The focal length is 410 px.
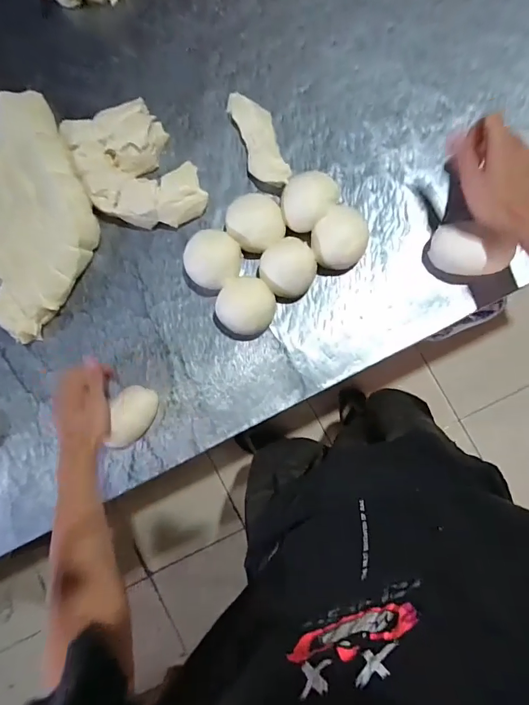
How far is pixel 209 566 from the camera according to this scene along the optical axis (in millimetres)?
1525

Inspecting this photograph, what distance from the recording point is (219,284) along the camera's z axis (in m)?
0.54

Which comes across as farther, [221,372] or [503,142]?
[221,372]

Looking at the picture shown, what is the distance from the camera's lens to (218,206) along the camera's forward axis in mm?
586

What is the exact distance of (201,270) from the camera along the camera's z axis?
0.55m

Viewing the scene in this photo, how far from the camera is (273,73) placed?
1.905ft

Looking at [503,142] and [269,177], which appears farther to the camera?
[269,177]

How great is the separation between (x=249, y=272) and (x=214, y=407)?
0.20 meters

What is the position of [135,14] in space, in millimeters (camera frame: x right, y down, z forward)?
(-198, -519, 626)

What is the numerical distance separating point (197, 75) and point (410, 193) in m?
0.36

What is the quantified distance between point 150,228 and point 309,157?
0.25 meters

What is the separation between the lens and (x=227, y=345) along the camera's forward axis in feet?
1.92

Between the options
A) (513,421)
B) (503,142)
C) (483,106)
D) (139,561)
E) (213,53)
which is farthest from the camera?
(139,561)

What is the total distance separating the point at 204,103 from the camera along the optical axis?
599 mm

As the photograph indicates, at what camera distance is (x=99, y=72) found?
62.8 centimetres

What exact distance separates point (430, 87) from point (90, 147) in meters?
0.47

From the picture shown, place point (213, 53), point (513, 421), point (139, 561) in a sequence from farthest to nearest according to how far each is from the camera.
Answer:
point (139, 561)
point (513, 421)
point (213, 53)

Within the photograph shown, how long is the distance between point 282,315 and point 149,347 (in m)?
0.20

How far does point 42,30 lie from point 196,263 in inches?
18.85

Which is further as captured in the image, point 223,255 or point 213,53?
point 213,53

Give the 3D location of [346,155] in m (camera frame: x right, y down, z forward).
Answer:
(0.113, -0.273, 0.564)

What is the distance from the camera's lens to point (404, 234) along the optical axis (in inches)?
21.61

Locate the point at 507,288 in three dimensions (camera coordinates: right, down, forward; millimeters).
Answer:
(317, -84, 533)
